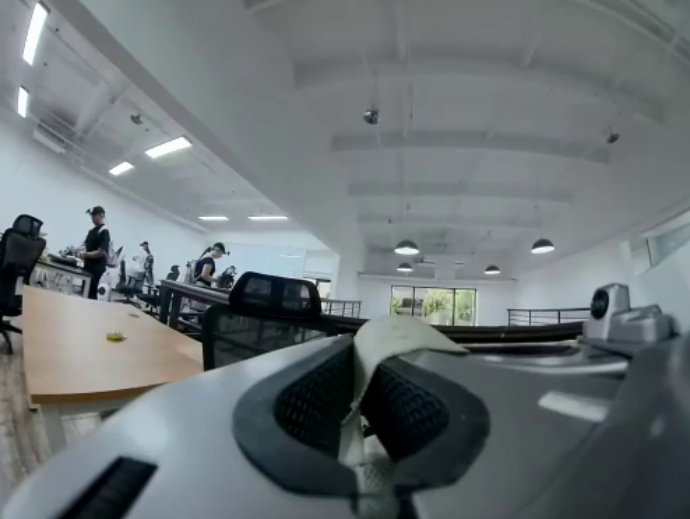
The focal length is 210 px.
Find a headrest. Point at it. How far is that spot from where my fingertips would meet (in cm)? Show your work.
Where the fingertips would meet: pixel (361, 330), depth ~ 11.0 cm
Headrest: pixel (257, 293), depth ~ 78.2 cm
Ahead = object depth - fingertip depth = 78.2 - 11.0 = 67.2 cm
Right of the fingertips ~ -36.0 cm
Down from the fingertips ~ 18.2 cm
Distance = sqrt(ahead**2 + right**2 + down**2) = sqrt(67.2**2 + (-36.0)**2 + 18.2**2) = 78.4 cm
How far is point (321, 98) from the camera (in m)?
2.741
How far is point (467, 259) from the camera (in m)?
6.205
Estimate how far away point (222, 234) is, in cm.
580.8
